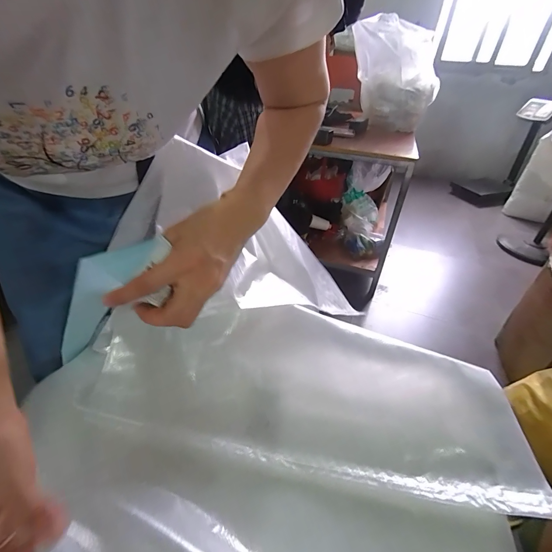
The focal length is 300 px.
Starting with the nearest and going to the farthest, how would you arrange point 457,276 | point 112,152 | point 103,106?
1. point 103,106
2. point 112,152
3. point 457,276

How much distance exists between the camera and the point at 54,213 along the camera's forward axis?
0.447 meters

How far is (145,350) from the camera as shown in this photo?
455 mm

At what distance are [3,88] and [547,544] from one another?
1192 millimetres

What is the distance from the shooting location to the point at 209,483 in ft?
1.222

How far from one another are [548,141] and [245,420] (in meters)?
2.795

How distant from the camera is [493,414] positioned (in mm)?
442

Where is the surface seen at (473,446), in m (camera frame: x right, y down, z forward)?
(0.252, 0.218, 0.409)

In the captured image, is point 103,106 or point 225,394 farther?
point 225,394

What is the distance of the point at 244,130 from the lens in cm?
139.5

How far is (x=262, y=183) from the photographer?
0.316 metres

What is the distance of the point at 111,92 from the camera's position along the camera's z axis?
0.709ft

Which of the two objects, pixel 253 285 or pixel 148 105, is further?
pixel 253 285

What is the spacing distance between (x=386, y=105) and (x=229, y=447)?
1.547 m

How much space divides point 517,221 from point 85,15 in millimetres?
2869

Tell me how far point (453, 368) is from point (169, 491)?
0.429 meters

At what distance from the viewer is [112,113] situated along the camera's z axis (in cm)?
23.1

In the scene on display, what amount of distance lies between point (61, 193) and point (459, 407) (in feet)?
2.095

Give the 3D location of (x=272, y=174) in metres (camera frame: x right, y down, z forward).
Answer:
(-0.005, -0.113, 0.331)

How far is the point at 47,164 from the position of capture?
0.248m

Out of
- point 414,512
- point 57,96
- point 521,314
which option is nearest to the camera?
point 57,96

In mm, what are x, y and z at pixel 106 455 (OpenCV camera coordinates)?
(-208, 220, 371)

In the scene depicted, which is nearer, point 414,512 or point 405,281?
point 414,512
